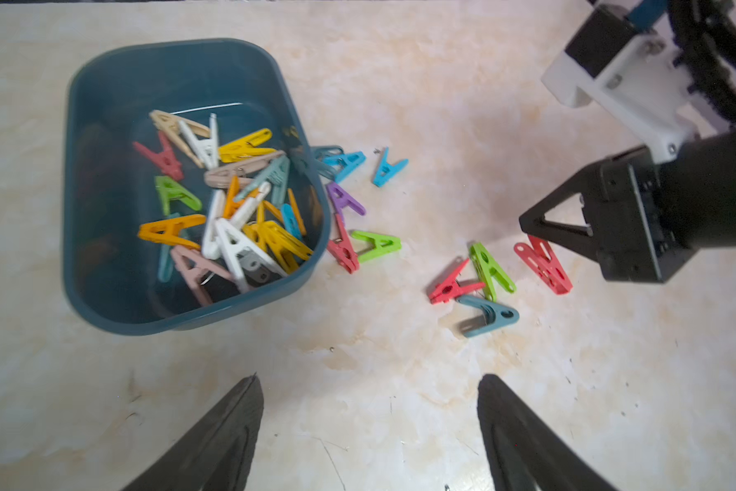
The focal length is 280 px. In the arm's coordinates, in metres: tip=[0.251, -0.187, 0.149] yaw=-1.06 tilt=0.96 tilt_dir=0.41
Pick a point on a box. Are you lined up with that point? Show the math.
Box: pixel (172, 48)
Spot straight below the gripper: (340, 396)
Offset right in the image ≈ -0.171 m
Offset up in the image ≈ 0.268 m
Image right, in the arm's axes = (cos(yaw), sin(yaw)) = (cos(-1.06), sin(-1.06)) = (0.489, -0.872)
Image up, in the arm's axes = (-sin(yaw), cos(yaw)) = (0.872, 0.489)
Move = offset right · image right + offset up · image up = -0.171 · (0.489, -0.872) + 0.268 · (0.872, 0.489) = (0.150, 0.280) m
New position = tip + move = (0.251, -0.187) + (0.150, 0.280) = (0.401, 0.093) m
Distance to move = √(0.150² + 0.280²) = 0.318 m
Lined up (within 0.02 m)? 0.318 ≥ 0.02, so no
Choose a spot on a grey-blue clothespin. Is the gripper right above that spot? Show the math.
Grey-blue clothespin: pixel (487, 317)
Spot straight below the gripper: (340, 396)
Offset right in the image ≈ 0.132 m
Offset up in the image ≈ 0.060 m
Image right, in the arm's axes = (cos(yaw), sin(yaw)) = (cos(-1.06), sin(-1.06)) = (0.489, -0.872)
Image up, in the arm's axes = (-sin(yaw), cos(yaw)) = (0.872, 0.489)
Move = offset right · image right + offset up · image up = 0.132 · (0.489, -0.872) + 0.060 · (0.872, 0.489) = (0.117, -0.086) m
New position = tip + move = (0.251, -0.187) + (0.117, -0.086) = (0.368, -0.273) m
Distance to move = √(0.117² + (-0.086)²) = 0.145 m
Lined up (within 0.02 m)? 0.145 ≥ 0.02, so no
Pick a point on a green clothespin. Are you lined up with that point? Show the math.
Green clothespin: pixel (492, 270)
Spot straight below the gripper: (340, 396)
Offset right in the image ≈ 0.146 m
Offset up in the image ≈ 0.103 m
Image right, in the arm's axes = (cos(yaw), sin(yaw)) = (cos(-1.06), sin(-1.06)) = (0.489, -0.872)
Image up, in the arm's axes = (-sin(yaw), cos(yaw)) = (0.872, 0.489)
Move = offset right · image right + offset up · image up = 0.146 · (0.489, -0.872) + 0.103 · (0.872, 0.489) = (0.161, -0.077) m
New position = tip + move = (0.251, -0.187) + (0.161, -0.077) = (0.412, -0.264) m
Distance to move = √(0.161² + (-0.077)²) = 0.178 m
Lined up (within 0.02 m)? 0.178 ≥ 0.02, so no
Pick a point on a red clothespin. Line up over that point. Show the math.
Red clothespin: pixel (543, 265)
Spot straight below the gripper: (340, 396)
Offset right in the image ≈ 0.197 m
Offset up in the image ≈ 0.108 m
Image right, in the arm's axes = (cos(yaw), sin(yaw)) = (cos(-1.06), sin(-1.06)) = (0.489, -0.872)
Image up, in the arm's axes = (-sin(yaw), cos(yaw)) = (0.872, 0.489)
Move = offset right · image right + offset up · image up = 0.197 · (0.489, -0.872) + 0.108 · (0.872, 0.489) = (0.191, -0.119) m
New position = tip + move = (0.251, -0.187) + (0.191, -0.119) = (0.442, -0.306) m
Distance to move = √(0.191² + (-0.119)²) = 0.225 m
Lined up to begin with (within 0.02 m)? 0.225 ≥ 0.02, so no
